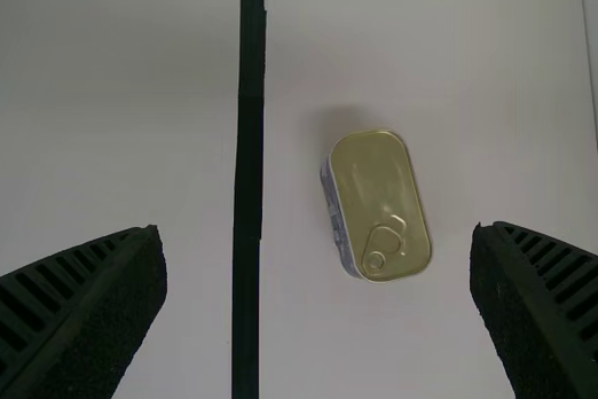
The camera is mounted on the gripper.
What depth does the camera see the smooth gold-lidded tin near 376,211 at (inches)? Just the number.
11.7
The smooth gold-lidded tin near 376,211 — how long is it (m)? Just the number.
0.099
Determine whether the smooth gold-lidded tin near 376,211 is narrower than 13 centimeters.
yep
